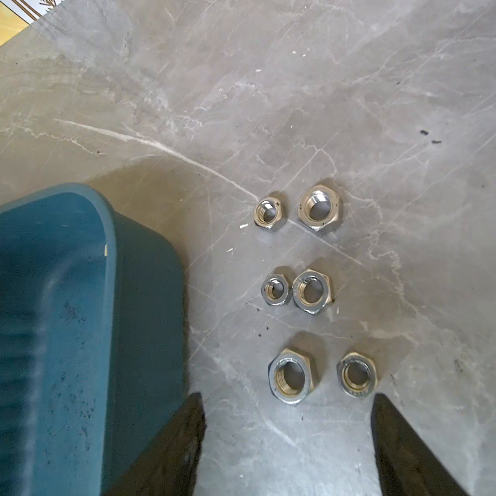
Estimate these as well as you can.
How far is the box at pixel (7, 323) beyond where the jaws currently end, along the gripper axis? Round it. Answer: That'd be 10 cm.
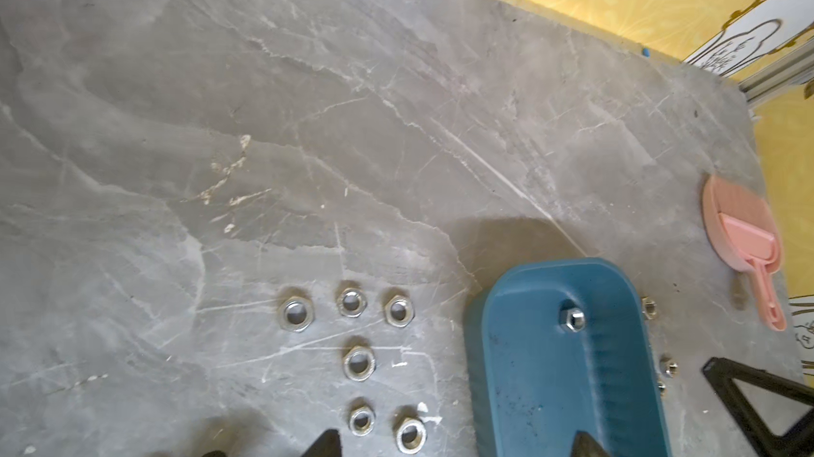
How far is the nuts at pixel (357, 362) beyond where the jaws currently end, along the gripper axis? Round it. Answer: That'd be 14 cm.
